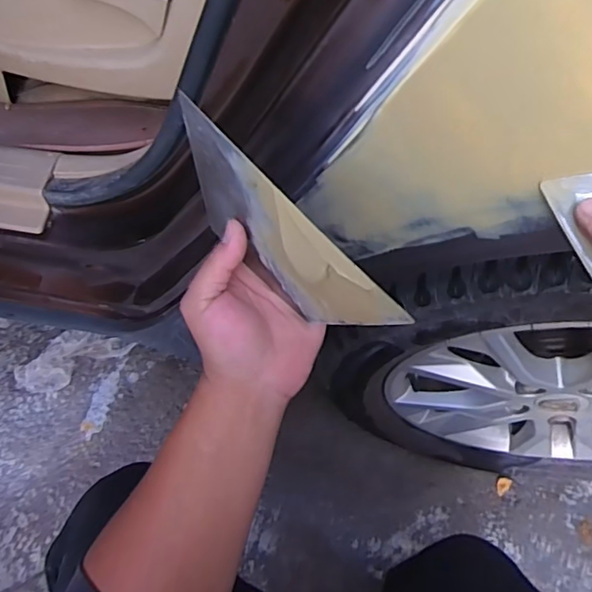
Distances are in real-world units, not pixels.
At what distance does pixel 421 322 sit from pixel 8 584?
30.00 inches

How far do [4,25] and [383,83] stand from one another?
1.655 ft

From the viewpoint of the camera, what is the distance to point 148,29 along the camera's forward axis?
53.7cm

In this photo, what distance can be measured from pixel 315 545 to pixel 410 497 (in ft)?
0.594

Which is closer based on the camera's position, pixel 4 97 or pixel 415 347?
pixel 415 347

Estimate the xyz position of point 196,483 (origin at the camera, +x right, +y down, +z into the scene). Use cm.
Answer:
(-6.6, 12.2, 33.9)

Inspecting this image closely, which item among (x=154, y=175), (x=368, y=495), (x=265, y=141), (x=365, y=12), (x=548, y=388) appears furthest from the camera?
(x=368, y=495)

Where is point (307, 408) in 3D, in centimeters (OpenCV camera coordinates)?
(2.0, 20.1, 94.0)

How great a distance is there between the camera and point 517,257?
1.527 ft

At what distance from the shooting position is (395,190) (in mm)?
341

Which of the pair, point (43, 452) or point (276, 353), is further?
point (43, 452)

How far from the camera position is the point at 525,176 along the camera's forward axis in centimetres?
31.1

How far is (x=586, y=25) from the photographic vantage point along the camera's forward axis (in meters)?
0.242

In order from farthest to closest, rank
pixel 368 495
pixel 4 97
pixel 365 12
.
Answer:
pixel 368 495 → pixel 4 97 → pixel 365 12

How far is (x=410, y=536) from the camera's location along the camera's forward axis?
2.887 ft

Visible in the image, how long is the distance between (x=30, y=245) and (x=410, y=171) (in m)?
0.514

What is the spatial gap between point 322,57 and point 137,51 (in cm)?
33.7

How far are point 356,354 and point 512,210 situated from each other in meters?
0.330

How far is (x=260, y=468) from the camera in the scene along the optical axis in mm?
364

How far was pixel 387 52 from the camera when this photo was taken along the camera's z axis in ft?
0.934

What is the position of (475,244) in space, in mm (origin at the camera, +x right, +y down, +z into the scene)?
(160, -47, 476)

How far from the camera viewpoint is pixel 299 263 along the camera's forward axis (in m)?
0.307

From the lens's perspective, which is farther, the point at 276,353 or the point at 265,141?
the point at 265,141
